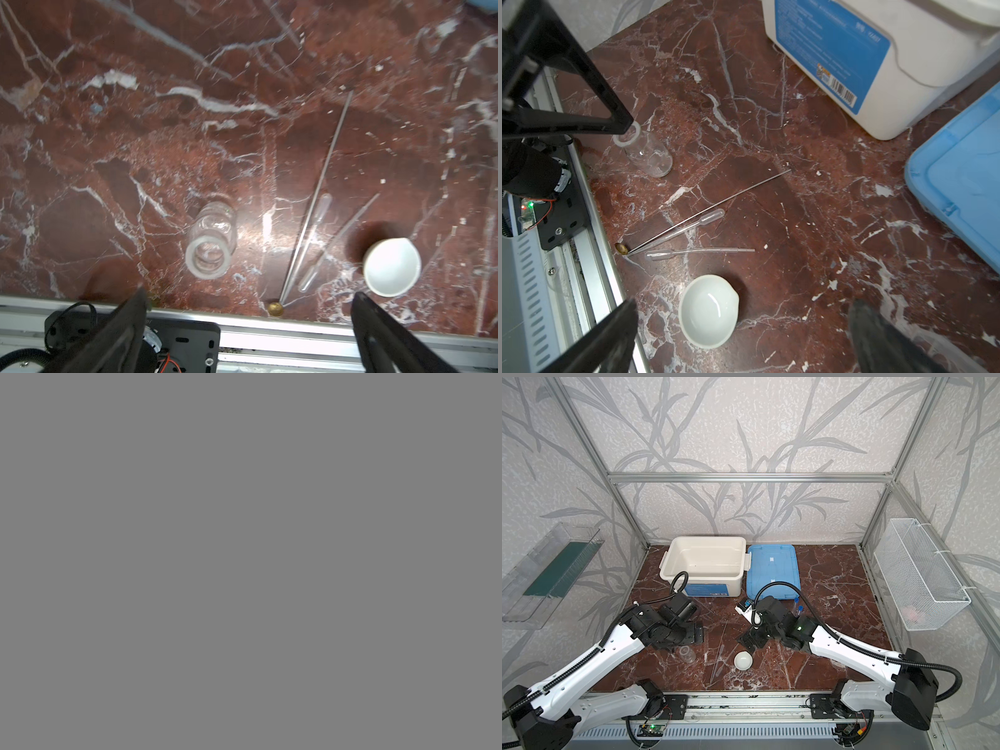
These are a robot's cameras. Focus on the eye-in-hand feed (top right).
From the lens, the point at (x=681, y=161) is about 31.5 cm away.
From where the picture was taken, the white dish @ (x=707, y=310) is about 23.4 cm away.
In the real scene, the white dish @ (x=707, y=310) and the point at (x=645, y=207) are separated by 15.8 cm, point to point.
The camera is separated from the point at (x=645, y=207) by 29.6 cm.
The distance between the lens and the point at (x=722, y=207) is 28.4 cm.
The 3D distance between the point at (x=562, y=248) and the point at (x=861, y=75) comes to 44.4 cm.
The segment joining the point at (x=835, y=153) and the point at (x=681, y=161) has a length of 22.3 cm.
